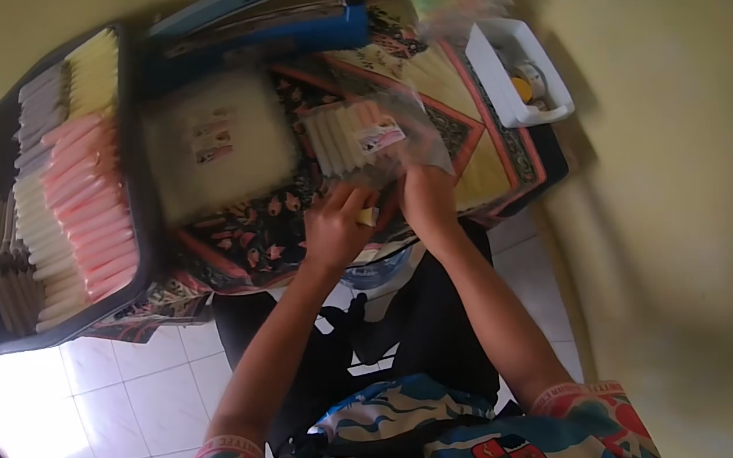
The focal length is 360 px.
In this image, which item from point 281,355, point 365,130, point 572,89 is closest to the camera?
point 281,355

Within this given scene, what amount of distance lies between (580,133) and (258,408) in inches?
31.53

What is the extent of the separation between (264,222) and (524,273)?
82.0cm

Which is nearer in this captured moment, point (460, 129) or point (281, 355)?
point (281, 355)

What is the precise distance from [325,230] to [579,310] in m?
0.751

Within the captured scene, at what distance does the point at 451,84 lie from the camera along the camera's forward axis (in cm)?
59.0

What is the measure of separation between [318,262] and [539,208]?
724 mm

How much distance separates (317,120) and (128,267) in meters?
0.346

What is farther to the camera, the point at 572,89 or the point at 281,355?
the point at 572,89

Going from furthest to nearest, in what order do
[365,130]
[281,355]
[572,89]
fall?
1. [572,89]
2. [365,130]
3. [281,355]

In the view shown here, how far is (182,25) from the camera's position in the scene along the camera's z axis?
1.417 feet

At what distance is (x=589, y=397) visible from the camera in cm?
30.5

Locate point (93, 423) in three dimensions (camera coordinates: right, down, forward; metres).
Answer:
(-1.079, 0.755, 0.946)

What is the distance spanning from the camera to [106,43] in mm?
410

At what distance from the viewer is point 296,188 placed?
1.673 ft

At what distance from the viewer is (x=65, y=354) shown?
97.9 centimetres

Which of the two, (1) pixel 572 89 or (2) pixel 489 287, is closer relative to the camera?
(2) pixel 489 287

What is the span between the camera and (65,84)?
0.402 m

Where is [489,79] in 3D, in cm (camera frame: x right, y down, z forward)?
(21.7, -26.3, 56.0)

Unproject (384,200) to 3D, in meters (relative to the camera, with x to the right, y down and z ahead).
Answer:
(0.026, -0.041, 0.513)

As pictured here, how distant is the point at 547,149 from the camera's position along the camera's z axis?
59.1cm

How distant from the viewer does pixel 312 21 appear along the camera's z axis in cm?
51.4

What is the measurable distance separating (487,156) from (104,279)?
0.587 m
